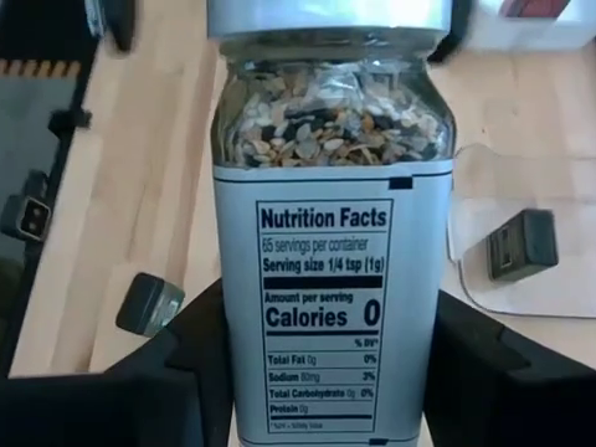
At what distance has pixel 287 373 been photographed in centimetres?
5.9

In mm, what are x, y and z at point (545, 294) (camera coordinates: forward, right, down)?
(464, 283, 82)

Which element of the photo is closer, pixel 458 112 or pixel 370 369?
pixel 370 369

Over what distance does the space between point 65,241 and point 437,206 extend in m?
0.532

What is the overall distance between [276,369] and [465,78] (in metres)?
0.602

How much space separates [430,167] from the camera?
0.066m

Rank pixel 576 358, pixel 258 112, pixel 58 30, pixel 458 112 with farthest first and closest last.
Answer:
pixel 58 30
pixel 458 112
pixel 576 358
pixel 258 112

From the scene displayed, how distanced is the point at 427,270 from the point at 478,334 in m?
0.014

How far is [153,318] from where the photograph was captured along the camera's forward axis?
0.395 metres

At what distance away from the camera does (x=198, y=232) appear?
0.496 m

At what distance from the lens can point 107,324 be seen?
1.507 ft

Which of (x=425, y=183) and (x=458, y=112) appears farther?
(x=458, y=112)

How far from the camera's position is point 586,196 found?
50.3 centimetres

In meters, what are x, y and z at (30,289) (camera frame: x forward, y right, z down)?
(0.474, -0.326, 0.081)

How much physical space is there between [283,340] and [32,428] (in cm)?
4.0

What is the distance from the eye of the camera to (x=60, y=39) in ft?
5.244

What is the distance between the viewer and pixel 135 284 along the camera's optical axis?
0.391 metres

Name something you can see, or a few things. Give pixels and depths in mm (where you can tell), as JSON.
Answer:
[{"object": "dark tin", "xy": [519, 242], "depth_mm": 407}, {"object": "clear spice jar", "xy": [329, 186]}]
